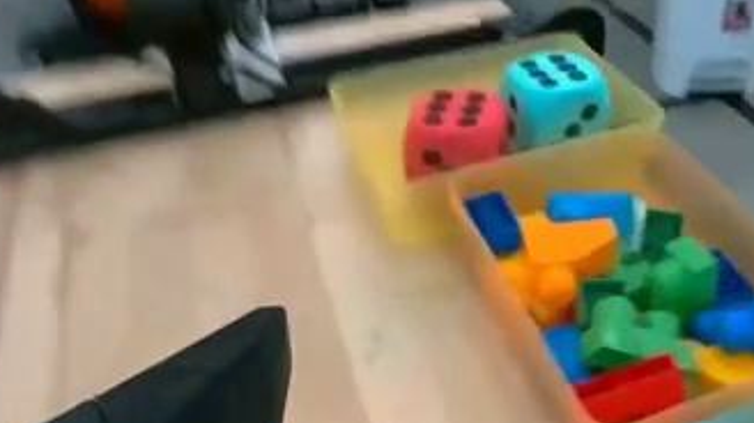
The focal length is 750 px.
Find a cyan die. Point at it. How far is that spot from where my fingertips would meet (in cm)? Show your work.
Where the fingertips would meet: pixel (557, 341), depth ≈ 10.9 cm
Cyan die: pixel (555, 86), depth ≈ 63.1 cm
Ahead = object depth - fingertip depth = 63.1 - 10.9 = 52.2 cm
Right of the fingertips ≈ 4.9 cm
Down from the fingertips ≈ -12.6 cm
Distance = sqrt(ahead^2 + right^2 + down^2) = sqrt(52.2^2 + 4.9^2 + (-12.6)^2) = 53.9 cm
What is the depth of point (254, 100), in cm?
76.4
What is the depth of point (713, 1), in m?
2.15
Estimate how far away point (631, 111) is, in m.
0.64
